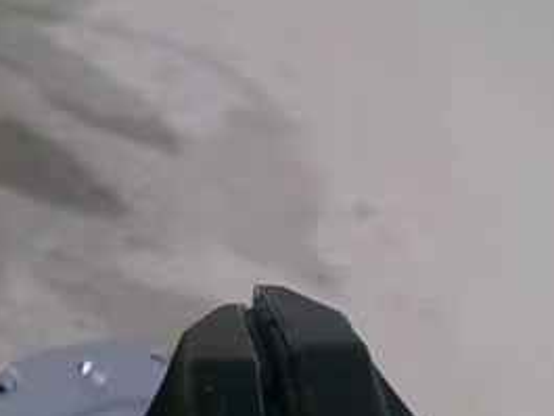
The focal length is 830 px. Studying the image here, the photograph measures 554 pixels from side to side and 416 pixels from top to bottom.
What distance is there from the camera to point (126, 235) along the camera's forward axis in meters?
0.225

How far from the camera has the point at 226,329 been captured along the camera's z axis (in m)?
0.084

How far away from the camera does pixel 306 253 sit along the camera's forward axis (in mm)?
244

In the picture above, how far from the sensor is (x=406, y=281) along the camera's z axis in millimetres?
250

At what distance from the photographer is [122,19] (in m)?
0.303

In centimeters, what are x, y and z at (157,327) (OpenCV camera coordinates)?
(-3.0, 3.0, 20.4)

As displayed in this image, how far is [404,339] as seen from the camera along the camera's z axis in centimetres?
23.1

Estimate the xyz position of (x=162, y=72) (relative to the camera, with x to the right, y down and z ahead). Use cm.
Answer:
(-4.0, -4.7, 28.7)

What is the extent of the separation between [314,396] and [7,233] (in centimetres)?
15.8

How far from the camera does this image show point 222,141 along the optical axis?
0.887 feet

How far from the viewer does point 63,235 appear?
0.712ft

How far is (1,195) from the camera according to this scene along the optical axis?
21.9cm

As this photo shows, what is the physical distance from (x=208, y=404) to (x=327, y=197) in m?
0.200

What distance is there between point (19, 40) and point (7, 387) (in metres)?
0.161

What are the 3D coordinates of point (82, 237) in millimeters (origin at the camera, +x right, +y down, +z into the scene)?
(-53, 8, 219)
